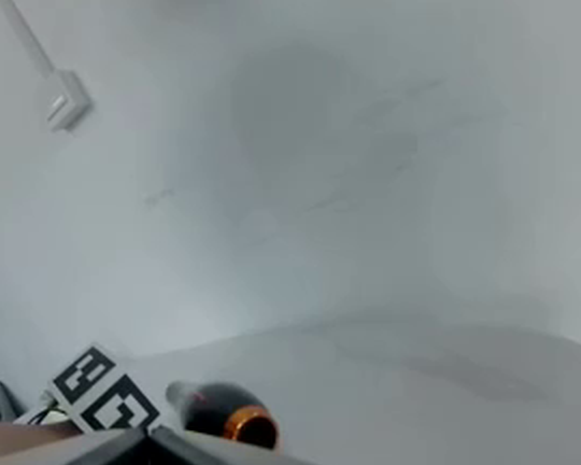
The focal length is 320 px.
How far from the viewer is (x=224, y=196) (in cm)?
54.0

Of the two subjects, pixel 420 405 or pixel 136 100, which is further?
pixel 136 100

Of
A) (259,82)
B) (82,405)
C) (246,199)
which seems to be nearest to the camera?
(82,405)

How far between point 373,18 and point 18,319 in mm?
1154

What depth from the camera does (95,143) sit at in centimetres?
53.3

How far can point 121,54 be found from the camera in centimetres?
47.7

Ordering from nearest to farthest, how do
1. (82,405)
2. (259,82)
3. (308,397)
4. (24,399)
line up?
(82,405) < (308,397) < (259,82) < (24,399)

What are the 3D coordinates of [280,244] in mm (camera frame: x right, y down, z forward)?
(-15, 19, 550)

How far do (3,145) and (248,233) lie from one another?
0.627 m

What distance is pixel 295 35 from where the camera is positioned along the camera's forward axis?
0.451 metres

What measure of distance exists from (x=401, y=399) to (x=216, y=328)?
1.267ft

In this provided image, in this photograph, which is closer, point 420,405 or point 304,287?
point 420,405

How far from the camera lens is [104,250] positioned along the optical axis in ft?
1.989

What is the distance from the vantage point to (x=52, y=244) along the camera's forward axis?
622 mm

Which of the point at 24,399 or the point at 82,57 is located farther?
the point at 24,399

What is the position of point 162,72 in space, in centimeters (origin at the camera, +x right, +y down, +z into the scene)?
(-19.0, -27.1, 48.3)

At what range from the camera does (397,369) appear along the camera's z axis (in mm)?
398

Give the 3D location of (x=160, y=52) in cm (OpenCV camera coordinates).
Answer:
(-18.9, -30.3, 47.3)

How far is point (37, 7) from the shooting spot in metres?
0.449

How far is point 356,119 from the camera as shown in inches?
18.83

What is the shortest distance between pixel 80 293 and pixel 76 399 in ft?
1.902

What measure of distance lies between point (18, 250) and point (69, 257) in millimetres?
204

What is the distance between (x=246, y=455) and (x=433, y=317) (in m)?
0.536
